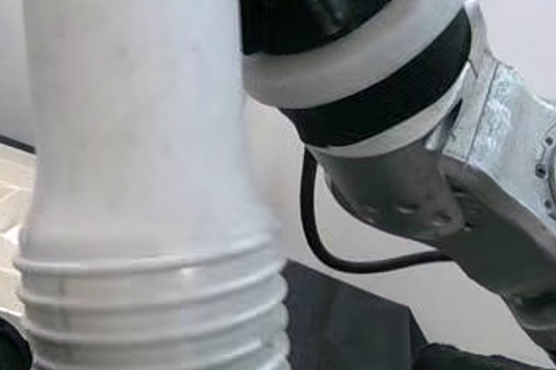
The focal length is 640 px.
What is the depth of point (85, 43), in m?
0.091
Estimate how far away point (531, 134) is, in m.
0.182
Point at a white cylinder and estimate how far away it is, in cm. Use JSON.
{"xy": [151, 262], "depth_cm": 9.0}
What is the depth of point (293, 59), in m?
0.148
